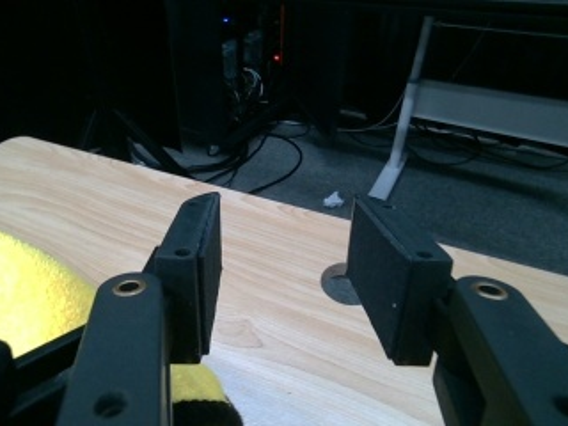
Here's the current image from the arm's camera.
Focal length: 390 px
Depth-wise, the surface at (18, 334) or the surface at (261, 228): which comes first?
Answer: the surface at (18, 334)
Tell me if the surface at (263, 268) is farther away than the surface at (551, 402). (yes/no)
Answer: yes
What's the camera's distance to the surface at (549, 134), in inches?
Answer: 52.6 inches
How far is the surface at (261, 228) to the surface at (414, 327), in inches?
Answer: 13.0 inches
